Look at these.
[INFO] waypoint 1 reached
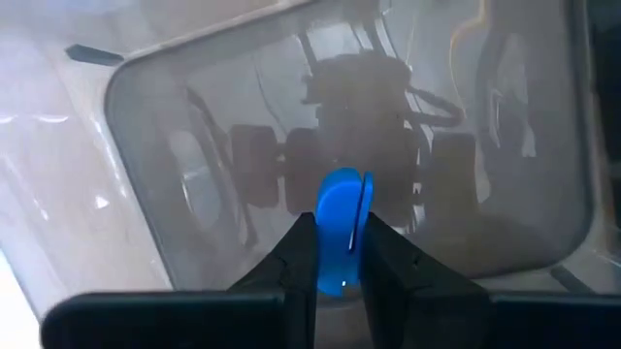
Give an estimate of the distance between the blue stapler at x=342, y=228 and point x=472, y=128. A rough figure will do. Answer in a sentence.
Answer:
They're about 0.07 metres apart.
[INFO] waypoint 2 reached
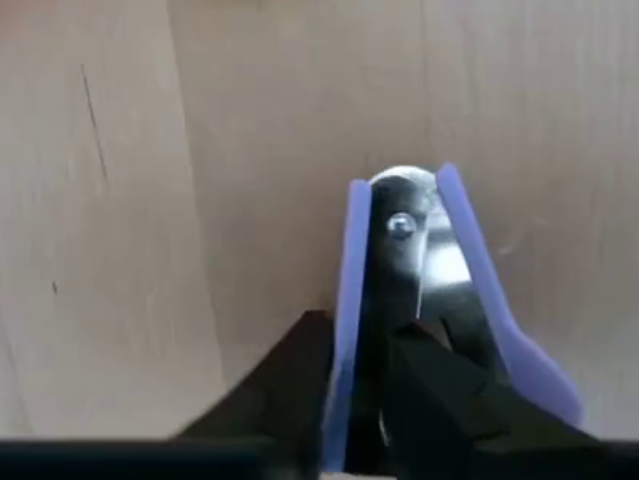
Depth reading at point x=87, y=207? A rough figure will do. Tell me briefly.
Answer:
Roughly 0.10 metres from the viewpoint.
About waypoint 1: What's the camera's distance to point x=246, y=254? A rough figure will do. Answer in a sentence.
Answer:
I'd say 0.14 metres.
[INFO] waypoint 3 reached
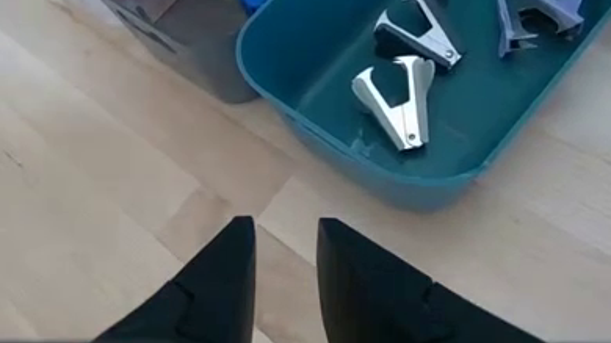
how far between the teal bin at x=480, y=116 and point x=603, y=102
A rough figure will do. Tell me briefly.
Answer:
Around 0.07 metres, point to point.
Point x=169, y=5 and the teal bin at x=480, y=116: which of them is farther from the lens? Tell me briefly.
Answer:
Point x=169, y=5, I'd say.
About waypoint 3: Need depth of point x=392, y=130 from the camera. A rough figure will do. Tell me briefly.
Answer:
0.31 metres, roughly.
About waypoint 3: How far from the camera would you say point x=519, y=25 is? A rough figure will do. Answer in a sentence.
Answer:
It's roughly 0.32 metres from the lens.
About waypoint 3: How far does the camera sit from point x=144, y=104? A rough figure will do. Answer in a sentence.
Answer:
It's roughly 0.37 metres from the lens.
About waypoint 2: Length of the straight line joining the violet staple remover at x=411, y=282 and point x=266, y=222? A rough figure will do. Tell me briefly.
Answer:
Around 0.03 metres.
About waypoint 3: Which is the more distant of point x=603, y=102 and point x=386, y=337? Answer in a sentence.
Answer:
That's point x=603, y=102.
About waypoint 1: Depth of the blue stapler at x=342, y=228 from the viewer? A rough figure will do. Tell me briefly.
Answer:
Somewhere near 0.09 metres.
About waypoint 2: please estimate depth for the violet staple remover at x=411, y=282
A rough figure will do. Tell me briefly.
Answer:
Somewhere near 0.10 metres.
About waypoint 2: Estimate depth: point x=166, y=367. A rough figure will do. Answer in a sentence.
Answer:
It's roughly 0.11 metres from the lens.
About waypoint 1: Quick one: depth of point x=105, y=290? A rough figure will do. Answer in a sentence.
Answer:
The camera is 0.15 metres from point x=105, y=290.
